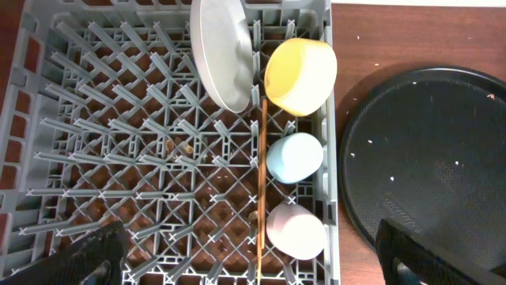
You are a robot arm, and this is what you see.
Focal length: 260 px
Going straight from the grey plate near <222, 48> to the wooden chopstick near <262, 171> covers 20.4cm.
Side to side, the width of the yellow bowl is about 10.7cm.
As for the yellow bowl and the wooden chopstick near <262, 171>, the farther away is the wooden chopstick.
